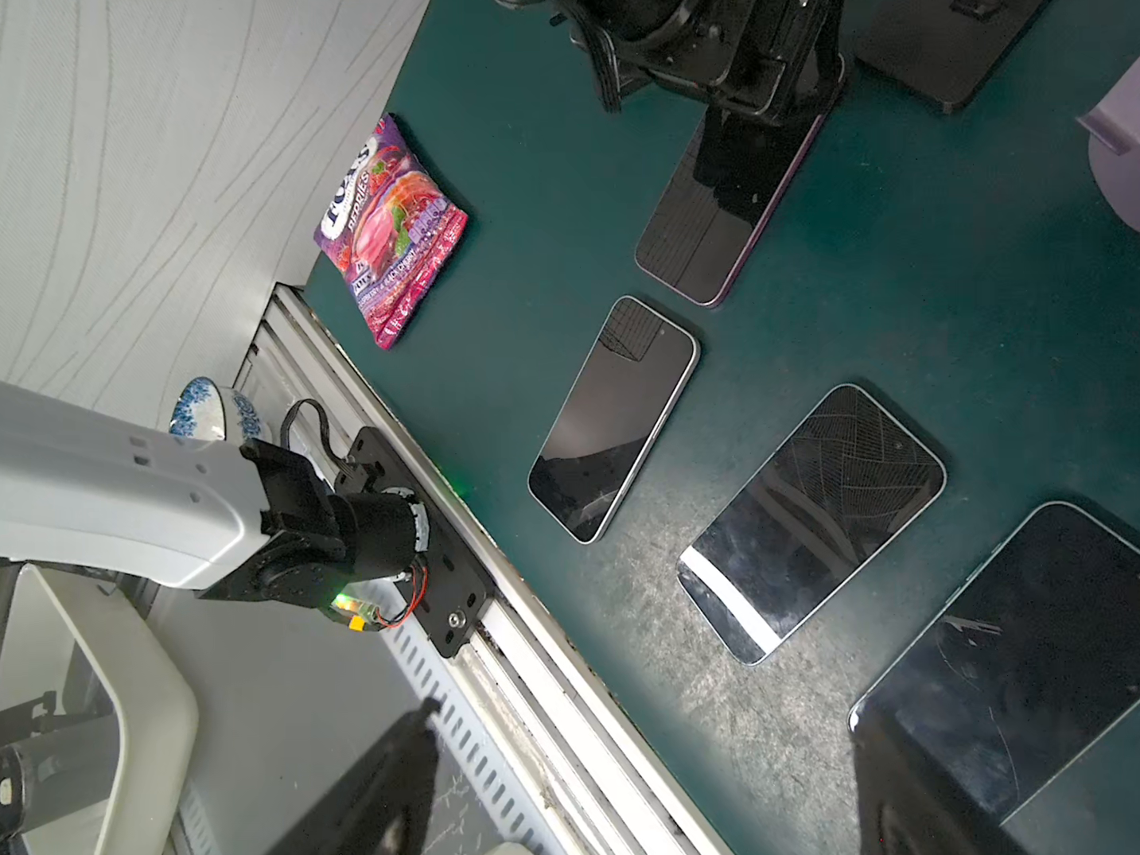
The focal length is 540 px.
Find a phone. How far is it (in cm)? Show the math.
Location: (645, 354)
Edges: (555, 517), (664, 317)
Size in the image = sqrt((664 - 555)^2 + (517 - 317)^2) = 228 px
Actual size ≈ 14.7 cm
Depth = focal length * actual size / size in the image = 540 * 14.7 / 228 = 34.8 cm
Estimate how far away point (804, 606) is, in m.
0.29
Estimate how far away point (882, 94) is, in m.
0.29
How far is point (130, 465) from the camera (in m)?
0.24
